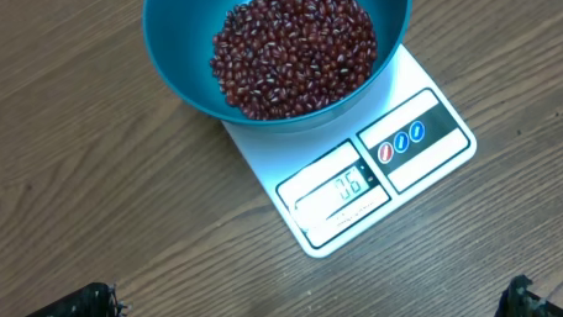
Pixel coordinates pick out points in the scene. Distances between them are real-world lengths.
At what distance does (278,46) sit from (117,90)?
0.17 meters

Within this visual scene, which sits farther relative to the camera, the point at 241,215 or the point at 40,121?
the point at 40,121

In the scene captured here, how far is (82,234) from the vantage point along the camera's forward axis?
13.40 inches

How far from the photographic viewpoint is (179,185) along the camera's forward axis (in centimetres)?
33.7

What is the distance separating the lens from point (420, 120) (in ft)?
0.97

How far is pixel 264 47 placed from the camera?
0.983 ft

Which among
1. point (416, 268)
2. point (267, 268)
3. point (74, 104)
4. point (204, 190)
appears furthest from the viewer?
point (74, 104)

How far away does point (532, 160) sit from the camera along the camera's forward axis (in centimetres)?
29.1

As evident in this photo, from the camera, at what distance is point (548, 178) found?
285 mm

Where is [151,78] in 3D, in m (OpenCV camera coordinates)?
(-0.117, -0.072, 0.372)

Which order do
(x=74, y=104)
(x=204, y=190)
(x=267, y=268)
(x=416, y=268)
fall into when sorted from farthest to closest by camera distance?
(x=74, y=104), (x=204, y=190), (x=267, y=268), (x=416, y=268)

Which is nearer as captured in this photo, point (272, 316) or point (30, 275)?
point (272, 316)

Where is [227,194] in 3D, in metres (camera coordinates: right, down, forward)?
(-0.043, 0.029, 0.327)

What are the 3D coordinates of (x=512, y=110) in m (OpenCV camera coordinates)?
(0.184, -0.038, 0.304)

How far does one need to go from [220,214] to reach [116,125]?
0.13 metres

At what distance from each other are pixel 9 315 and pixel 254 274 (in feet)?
0.66

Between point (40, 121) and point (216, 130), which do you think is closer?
point (216, 130)

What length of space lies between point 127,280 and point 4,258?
0.370ft

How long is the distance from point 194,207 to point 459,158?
0.21 m

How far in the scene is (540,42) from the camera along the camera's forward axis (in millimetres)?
316

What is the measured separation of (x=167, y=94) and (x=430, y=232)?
0.25 m

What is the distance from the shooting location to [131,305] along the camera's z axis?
1.038 ft

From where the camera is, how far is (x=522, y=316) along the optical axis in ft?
0.27
